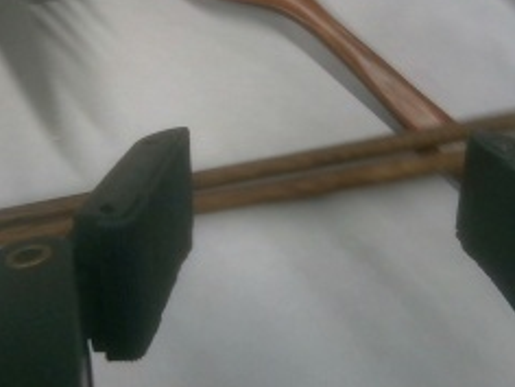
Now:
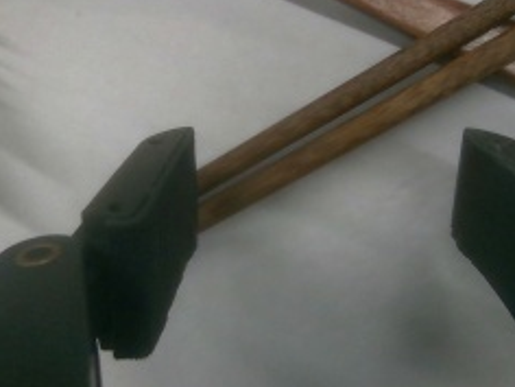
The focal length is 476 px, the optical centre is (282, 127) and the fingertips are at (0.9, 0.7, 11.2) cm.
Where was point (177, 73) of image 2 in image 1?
[227, 92]
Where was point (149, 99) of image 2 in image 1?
[199, 103]
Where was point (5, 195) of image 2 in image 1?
[67, 133]
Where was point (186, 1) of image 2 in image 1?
[252, 43]
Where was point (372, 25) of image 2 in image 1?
[379, 108]
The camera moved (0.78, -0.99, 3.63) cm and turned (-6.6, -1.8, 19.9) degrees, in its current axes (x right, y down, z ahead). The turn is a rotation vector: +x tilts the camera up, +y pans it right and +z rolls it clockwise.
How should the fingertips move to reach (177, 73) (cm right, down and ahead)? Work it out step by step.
Match in image 1: (227, 92)
Lens distortion: small
Without the rotation = (227, 92) rotated by (6.6, 1.8, -19.9) degrees = (223, 56)
Shift in x = 223 - 177 = 46 px
Pixels from centre = 223 - 282 = -59 px
Depth = (focal length * move right - pixels from centre * move ahead) / shift = (476 * 0.78 - (-59) * 3.63) / 46 = (371.28 - (-214.17)) / 46 = 585.45 / 46 = 12.7 cm
Right of the camera = (x - centre x) * depth / focal length = (177 - 282) * 12.7 / 476 = -2.8 cm
Down from the camera = (y - centre y) * depth / focal length = (73 - 127) * 12.7 / 476 = -1.4 cm
Offset = (right, down, depth) - fingertips = (-2.8, -1.4, 12.7) - (0.9, 0.7, 11.2) = (-3.7, -2.1, 1.5) cm
Between the fingers? no
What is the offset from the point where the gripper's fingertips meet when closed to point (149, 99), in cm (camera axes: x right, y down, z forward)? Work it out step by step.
Match in image 1: (199, 103)
Lens distortion: small
Without the rotation = (199, 103) rotated by (6.6, 1.8, -19.9) degrees = (201, 76)
Shift in x = 201 - 149 = 52 px
Pixels from centre = 201 - 282 = -81 px
Depth = (focal length * move right - pixels from centre * move ahead) / shift = (476 * 0.78 - (-81) * 3.63) / 52 = (371.28 - (-294.03)) / 52 = 665.31 / 52 = 12.8 cm
Right of the camera = (x - centre x) * depth / focal length = (149 - 282) * 12.8 / 476 = -3.6 cm
Down from the camera = (y - centre y) * depth / focal length = (99 - 127) * 12.8 / 476 = -0.8 cm
Offset = (right, down, depth) - fingertips = (-3.6, -0.8, 12.8) - (0.9, 0.7, 11.2) = (-4.5, -1.5, 1.6) cm
Between the fingers? no
